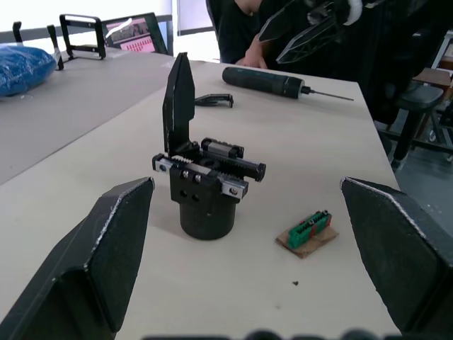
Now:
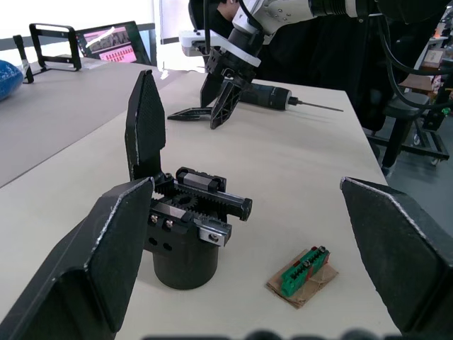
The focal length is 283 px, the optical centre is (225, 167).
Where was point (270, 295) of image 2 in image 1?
[278, 247]
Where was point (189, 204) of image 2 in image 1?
[213, 165]
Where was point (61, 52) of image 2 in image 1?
[86, 42]
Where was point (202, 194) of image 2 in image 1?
[224, 159]
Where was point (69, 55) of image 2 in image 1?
[94, 45]
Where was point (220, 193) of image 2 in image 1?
[238, 159]
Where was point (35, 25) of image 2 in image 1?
[64, 15]
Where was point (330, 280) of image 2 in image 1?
[331, 239]
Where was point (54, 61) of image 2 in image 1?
[80, 50]
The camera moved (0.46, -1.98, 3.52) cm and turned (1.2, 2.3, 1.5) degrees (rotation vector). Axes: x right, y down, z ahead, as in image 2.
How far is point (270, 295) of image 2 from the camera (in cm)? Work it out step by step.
Same point in image 1: (278, 247)
Lens distortion: small
With the camera's turn undone = (278, 247) rotated by (-1.2, -2.3, -1.5) degrees = (269, 252)
Disparity in y = 252 - 295 = -43 px
Pixels from centre = 252 - 167 = 85 px
Depth = (focal length · move down - pixels from centre · move ahead) / disparity = (283 · (-1.98) - 85 · 3.52) / (-43) = (-560.34 - 299.2) / (-43) = -859.54 / (-43) = 20.0 cm
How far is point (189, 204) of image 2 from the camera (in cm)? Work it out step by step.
Same point in image 1: (213, 165)
Lens distortion: small
With the camera's turn undone = (213, 165) rotated by (-1.2, -2.3, -1.5) degrees = (202, 171)
Disparity in y = 171 - 204 = -33 px
Pixels from centre = 171 - 167 = 4 px
Depth = (focal length · move down - pixels from centre · move ahead) / disparity = (283 · (-1.98) - 4 · 3.52) / (-33) = (-560.34 - 14.08) / (-33) = -574.42 / (-33) = 17.4 cm
